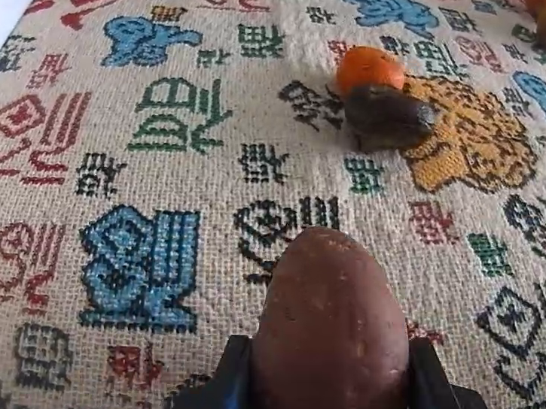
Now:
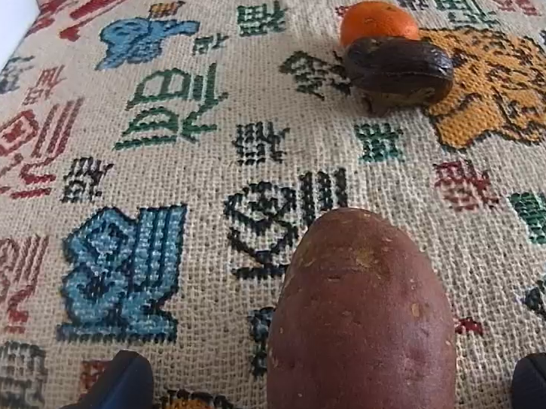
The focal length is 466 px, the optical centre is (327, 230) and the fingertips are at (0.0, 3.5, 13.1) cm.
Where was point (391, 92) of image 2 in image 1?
[380, 135]
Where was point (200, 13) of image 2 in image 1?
[203, 24]
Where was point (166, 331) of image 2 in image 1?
[186, 324]
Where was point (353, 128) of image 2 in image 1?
[344, 161]
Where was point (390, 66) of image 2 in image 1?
[385, 115]
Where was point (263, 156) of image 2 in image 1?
[266, 176]
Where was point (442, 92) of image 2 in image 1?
[421, 141]
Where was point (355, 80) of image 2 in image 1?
[354, 121]
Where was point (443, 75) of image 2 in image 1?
[428, 129]
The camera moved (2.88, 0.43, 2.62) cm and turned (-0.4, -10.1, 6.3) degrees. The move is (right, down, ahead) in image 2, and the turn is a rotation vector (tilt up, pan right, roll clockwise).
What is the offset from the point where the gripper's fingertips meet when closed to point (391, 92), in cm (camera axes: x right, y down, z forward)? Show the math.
Match in image 1: (380, 135)
Lens distortion: small
Corrected for the turn = (380, 135) rotated by (0.4, 10.1, -6.3) degrees = (454, 118)
Parallax in x = 454 − 391 = 63 px
Pixels from centre = 454 − 327 = 127 px
Depth = (focal length × move right − pixels from centre × move ahead) / parallax = (466 × 2.88 − 127 × 2.62) / 63 = (1342.08 − 332.74) / 63 = 1009.34 / 63 = 16.0 cm
Right of the camera ≈ 2.3 cm
Down from the camera ≈ -4.9 cm
Offset = (right, down, depth) − fingertips = (2.3, -4.9, 16.0) − (0.0, 3.5, 13.1) = (2.3, -8.4, 2.9) cm
Between the fingers? no
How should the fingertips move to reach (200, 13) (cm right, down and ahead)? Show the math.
Match in image 1: (203, 24)
Lens distortion: significant, but it mostly cancels in the depth
Corrected for the turn = (203, 24) rotated by (0.4, 10.1, -6.3) degrees = (266, 37)
Parallax in x = 266 − 200 = 66 px
Pixels from centre = 266 − 327 = -61 px
Depth = (focal length × move right − pixels from centre × move ahead) / parallax = (466 × 2.88 − (-61) × 2.62) / 66 = (1342.08 − (-159.82)) / 66 = 1501.9 / 66 = 22.8 cm
Right of the camera ≈ -6.9 cm
Down from the camera ≈ -11.9 cm
Offset = (right, down, depth) − fingertips = (-6.9, -11.9, 22.8) − (0.0, 3.5, 13.1) = (-6.9, -15.4, 9.7) cm
Between the fingers? no
